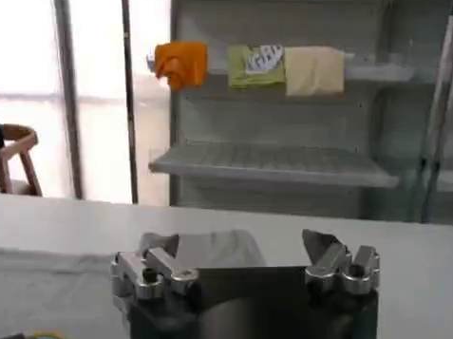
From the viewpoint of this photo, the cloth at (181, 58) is 105 cm away.
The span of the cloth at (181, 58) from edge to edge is 18 cm.
